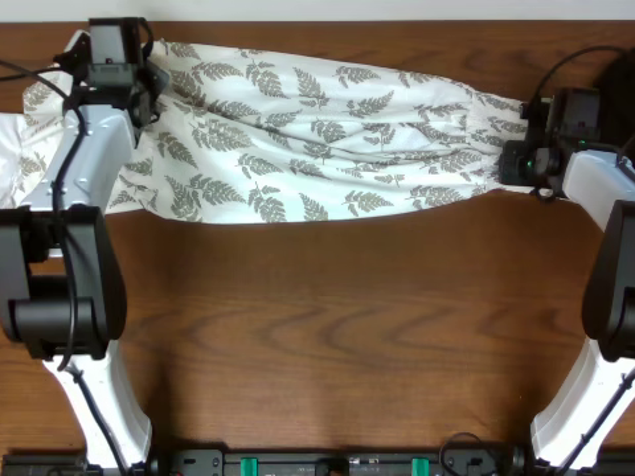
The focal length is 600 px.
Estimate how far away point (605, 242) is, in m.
0.545
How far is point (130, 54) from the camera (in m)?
0.716
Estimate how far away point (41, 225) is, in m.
0.519
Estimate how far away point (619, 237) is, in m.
0.518
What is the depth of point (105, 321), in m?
0.516
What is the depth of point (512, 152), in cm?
89.2
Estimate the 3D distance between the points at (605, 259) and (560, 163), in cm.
22.0
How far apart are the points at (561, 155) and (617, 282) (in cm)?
25.5
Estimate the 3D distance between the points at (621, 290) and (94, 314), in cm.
44.9
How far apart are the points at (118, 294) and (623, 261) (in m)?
0.446
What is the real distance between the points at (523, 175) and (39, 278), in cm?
67.2
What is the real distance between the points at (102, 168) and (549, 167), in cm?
51.6
